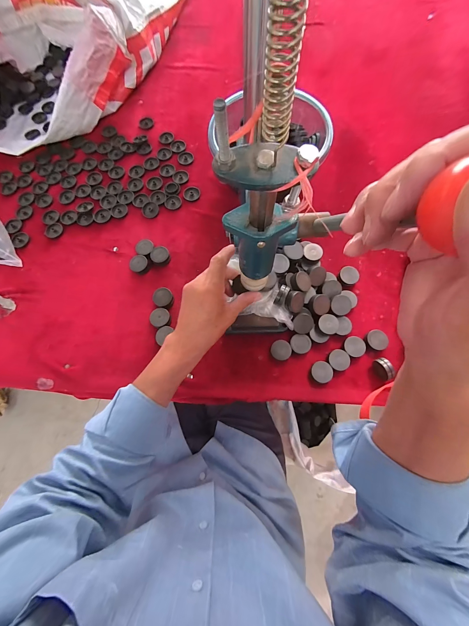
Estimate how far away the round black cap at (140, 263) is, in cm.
44.5
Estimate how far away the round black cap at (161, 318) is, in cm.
41.1
